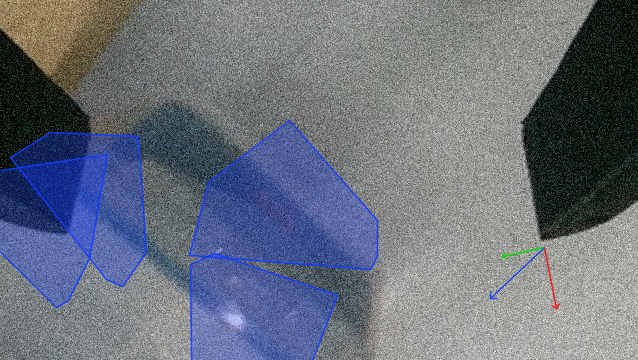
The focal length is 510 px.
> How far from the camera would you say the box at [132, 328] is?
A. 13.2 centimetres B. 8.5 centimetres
A
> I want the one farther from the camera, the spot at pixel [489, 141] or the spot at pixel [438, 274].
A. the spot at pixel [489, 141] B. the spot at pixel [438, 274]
B
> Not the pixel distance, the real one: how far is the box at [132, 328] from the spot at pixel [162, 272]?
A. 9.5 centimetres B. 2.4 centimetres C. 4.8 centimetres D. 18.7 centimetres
B
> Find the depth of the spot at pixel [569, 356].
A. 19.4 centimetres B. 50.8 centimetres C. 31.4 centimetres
A
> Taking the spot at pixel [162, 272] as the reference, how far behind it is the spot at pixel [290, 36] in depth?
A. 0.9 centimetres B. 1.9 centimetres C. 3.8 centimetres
C
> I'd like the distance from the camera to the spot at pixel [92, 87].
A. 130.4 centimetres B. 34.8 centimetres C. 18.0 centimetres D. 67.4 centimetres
C
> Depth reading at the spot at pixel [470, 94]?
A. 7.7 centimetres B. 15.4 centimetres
B
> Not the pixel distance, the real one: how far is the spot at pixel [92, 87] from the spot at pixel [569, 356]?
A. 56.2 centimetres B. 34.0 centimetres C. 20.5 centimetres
C
